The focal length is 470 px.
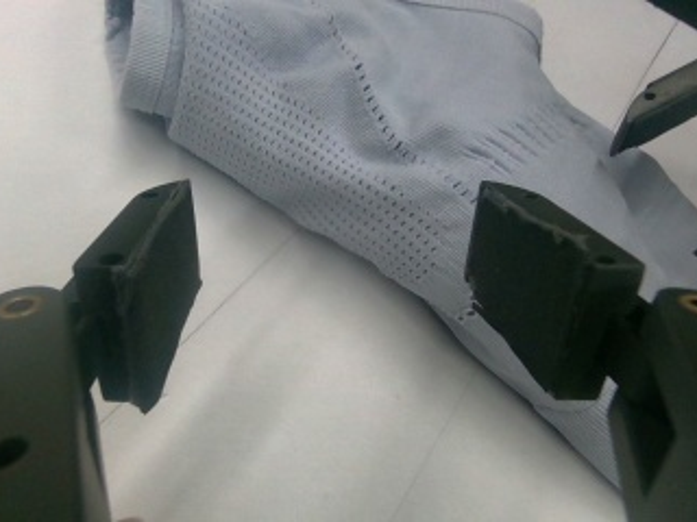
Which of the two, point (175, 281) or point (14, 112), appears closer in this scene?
point (175, 281)

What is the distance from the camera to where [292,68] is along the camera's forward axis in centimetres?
17.2

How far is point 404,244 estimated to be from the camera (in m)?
0.169

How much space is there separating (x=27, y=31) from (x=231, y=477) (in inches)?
8.37

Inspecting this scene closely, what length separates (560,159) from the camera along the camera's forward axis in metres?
0.183

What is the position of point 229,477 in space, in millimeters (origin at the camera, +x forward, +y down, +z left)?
(148, 70, 38)

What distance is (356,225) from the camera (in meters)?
0.172

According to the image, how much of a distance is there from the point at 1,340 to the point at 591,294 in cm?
9.1

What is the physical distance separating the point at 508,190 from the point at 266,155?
0.299 feet

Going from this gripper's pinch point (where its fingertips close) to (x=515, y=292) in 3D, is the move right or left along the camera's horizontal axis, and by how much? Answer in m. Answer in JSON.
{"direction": "right", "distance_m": 0.040}

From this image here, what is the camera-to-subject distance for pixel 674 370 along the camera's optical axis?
6.6 cm

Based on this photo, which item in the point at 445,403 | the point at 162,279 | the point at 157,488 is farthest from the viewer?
the point at 445,403

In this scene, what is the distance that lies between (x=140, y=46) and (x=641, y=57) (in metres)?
0.338

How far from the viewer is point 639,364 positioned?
0.077 metres

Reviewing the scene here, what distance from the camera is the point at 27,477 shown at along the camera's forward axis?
0.045 meters

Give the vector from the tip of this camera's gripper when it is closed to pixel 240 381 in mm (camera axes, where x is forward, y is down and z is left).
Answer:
(56, 47, 32)

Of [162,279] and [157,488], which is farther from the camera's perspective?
[157,488]

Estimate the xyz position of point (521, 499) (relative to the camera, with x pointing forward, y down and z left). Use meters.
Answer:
(0.178, 0.087, -0.063)

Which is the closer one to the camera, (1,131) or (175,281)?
(175,281)

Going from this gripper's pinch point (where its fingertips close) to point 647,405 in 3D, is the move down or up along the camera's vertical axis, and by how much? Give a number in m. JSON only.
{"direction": "down", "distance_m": 0.026}

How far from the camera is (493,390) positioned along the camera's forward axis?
7.68 inches

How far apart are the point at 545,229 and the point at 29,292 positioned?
0.091m

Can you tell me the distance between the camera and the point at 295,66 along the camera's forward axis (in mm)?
173

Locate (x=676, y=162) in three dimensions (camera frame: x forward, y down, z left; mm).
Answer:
(301, -59, -195)

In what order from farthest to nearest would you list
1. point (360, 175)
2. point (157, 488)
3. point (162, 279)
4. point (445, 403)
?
point (445, 403), point (360, 175), point (157, 488), point (162, 279)

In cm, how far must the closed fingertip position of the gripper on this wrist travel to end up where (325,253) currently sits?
9.1

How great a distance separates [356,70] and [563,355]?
0.406 ft
